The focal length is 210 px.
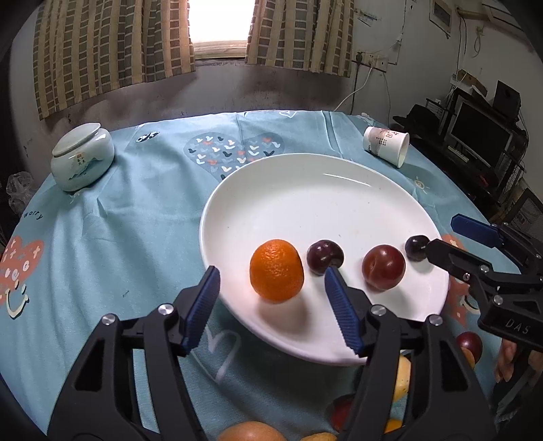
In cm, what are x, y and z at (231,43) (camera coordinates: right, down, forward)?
(-16.9, -73.0, 65.5)

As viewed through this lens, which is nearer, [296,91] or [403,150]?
[403,150]

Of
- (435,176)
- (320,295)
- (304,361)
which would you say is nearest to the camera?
(304,361)

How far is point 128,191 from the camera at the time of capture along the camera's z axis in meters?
0.234

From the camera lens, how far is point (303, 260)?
18.5cm

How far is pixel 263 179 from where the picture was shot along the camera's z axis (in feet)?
0.810

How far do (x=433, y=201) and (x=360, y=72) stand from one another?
0.917 meters

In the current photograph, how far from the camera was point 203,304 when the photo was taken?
0.280 ft

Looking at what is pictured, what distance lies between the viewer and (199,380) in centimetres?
10.7

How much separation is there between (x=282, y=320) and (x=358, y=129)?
0.460 m

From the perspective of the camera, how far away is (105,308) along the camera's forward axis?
128 mm

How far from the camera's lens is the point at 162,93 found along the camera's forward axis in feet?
2.343

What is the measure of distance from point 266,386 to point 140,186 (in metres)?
0.272

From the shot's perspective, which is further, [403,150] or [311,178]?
[403,150]

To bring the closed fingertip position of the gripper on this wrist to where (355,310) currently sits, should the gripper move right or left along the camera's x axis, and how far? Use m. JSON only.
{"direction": "right", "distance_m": 0.034}

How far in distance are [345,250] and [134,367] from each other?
0.717 ft

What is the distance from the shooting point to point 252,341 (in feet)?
0.435

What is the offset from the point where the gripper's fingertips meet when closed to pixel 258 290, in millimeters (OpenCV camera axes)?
(-8, 16, 4)

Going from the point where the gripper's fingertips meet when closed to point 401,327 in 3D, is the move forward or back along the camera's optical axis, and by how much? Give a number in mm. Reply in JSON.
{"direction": "back", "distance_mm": 69}

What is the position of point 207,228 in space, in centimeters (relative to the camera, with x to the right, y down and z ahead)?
(-5.4, 1.1, 16.9)

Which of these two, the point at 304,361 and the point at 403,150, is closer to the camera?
the point at 304,361

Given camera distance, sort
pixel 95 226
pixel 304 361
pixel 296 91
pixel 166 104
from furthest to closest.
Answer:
pixel 296 91
pixel 166 104
pixel 95 226
pixel 304 361

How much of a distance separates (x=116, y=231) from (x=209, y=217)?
4.77 inches

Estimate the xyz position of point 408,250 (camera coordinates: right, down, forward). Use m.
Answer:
(0.145, 0.038, 0.184)

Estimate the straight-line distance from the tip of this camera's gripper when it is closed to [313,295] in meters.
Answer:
0.055

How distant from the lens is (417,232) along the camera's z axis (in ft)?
0.669

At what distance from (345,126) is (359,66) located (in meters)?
0.704
